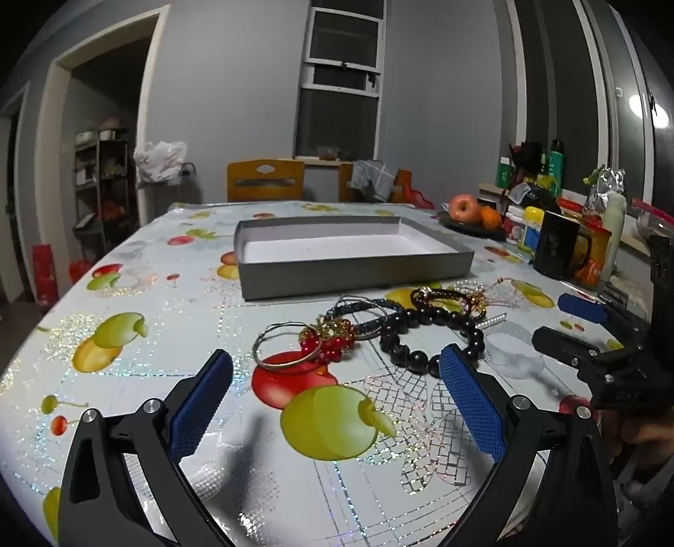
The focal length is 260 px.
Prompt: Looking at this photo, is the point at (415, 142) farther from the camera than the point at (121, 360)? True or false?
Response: true

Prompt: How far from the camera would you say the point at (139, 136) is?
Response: about 3.4 ft

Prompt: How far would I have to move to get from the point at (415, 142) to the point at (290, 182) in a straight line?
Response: about 2.9 ft

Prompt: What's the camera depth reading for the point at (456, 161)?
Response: about 4.2 ft

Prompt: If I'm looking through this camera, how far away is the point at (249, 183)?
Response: about 4.3 ft

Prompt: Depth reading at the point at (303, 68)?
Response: about 3.9 ft

